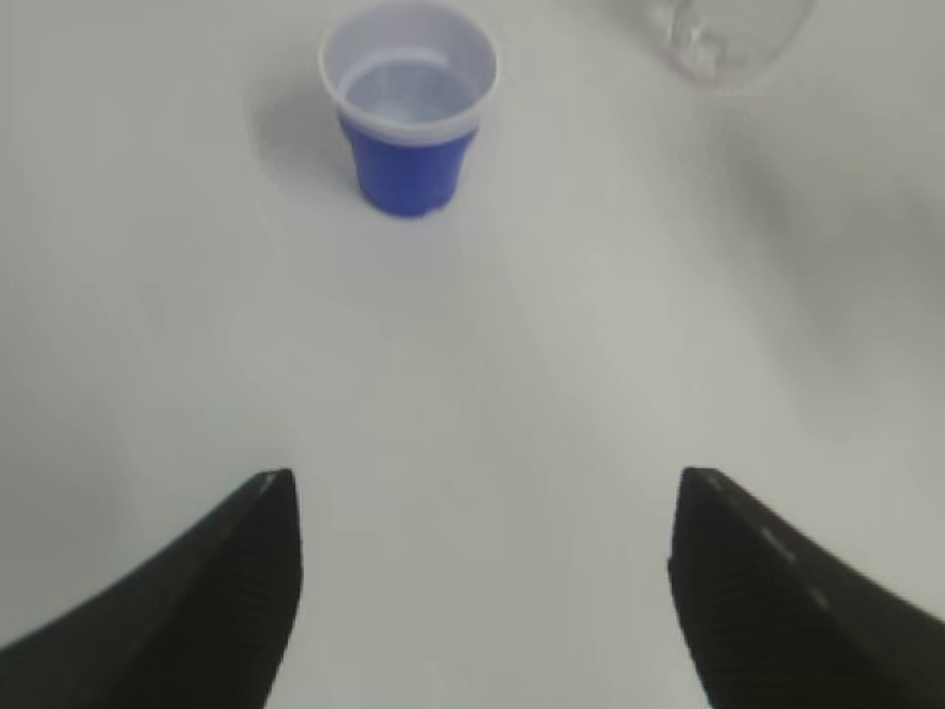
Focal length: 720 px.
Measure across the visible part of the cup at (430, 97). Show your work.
Real span ≈ 7.0 cm
Endpoints: (343, 129), (497, 74)
Apparent span = √((497 − 343)² + (129 − 74)²) = 164 px
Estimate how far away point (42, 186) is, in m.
0.356
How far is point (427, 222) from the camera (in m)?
0.368
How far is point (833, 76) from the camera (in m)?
0.437
